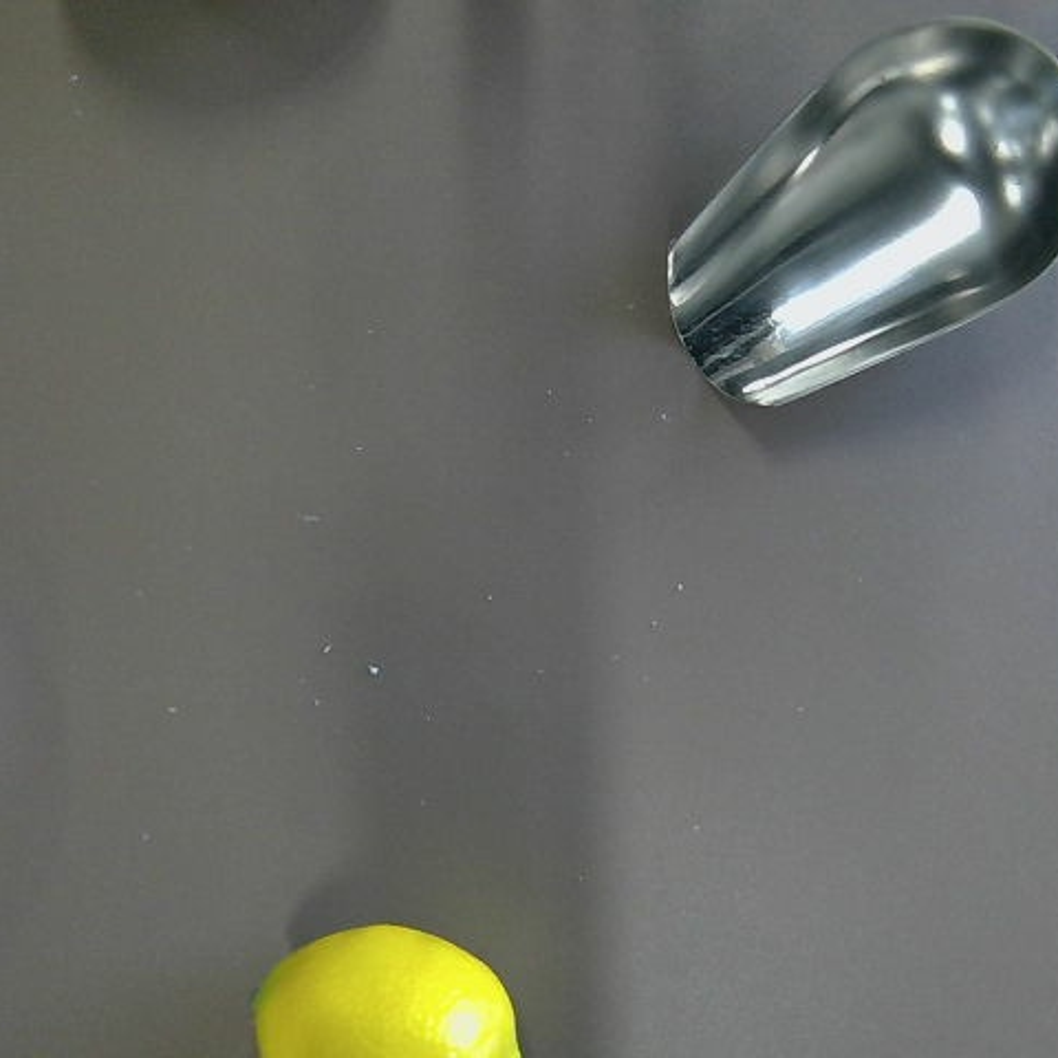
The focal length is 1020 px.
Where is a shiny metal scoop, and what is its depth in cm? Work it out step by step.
Position in the image: (884, 208)
Edges: (843, 65), (1046, 268)
Size in the image = √((1046 − 843)² + (268 − 65)²) = 287 px
Physical size ≈ 9.7 cm
Distance from the camera = focal length × physical size / size in the image = 1020 × 9.7 / 287 = 34.5 cm
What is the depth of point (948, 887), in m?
0.367
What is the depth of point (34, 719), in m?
0.394
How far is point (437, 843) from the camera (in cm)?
38.1
